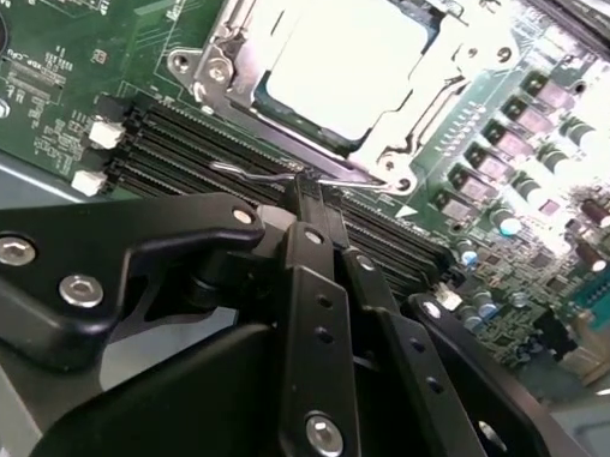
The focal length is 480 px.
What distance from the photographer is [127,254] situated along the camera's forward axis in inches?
3.20

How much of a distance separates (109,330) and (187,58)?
0.382 feet

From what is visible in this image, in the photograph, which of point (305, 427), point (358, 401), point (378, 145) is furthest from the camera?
point (378, 145)

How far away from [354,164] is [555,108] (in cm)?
7.1

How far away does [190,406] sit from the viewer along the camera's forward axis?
65 millimetres

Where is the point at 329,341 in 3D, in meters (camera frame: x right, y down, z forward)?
(0.004, 0.020, 0.083)

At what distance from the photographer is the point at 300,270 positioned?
0.098 meters

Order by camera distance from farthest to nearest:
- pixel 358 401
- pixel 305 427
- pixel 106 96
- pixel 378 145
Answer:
pixel 378 145 > pixel 106 96 > pixel 358 401 > pixel 305 427

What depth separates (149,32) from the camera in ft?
0.508

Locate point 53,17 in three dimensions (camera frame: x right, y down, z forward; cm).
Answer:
(-8.2, -6.9, 15.1)

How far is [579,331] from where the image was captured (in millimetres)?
219

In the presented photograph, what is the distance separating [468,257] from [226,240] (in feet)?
0.420

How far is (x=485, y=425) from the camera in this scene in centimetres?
9.7

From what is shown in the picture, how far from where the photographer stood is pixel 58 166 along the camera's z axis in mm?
178

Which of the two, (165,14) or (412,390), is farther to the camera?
(165,14)

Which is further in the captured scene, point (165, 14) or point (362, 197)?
point (362, 197)

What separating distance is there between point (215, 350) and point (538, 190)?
15.2cm

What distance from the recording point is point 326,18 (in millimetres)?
149

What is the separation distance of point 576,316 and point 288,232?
0.171 meters

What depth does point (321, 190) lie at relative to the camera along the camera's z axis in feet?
0.508

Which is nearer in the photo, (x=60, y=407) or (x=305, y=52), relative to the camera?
(x=60, y=407)

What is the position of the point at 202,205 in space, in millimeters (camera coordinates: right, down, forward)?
(-23, -5, 106)
